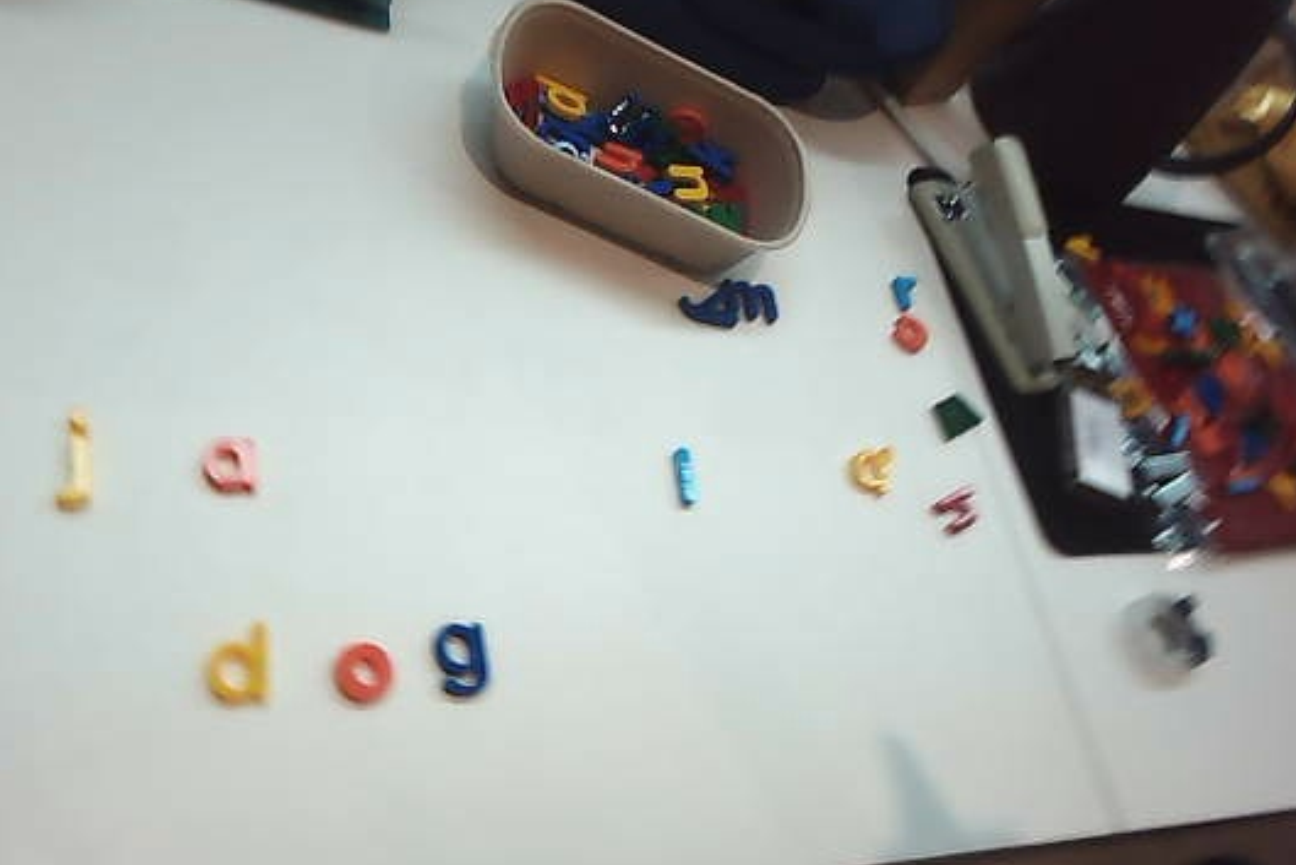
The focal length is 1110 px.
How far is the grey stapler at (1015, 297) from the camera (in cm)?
71.5
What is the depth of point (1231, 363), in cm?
79.0
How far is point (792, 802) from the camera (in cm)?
52.2
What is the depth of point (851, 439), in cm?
63.1
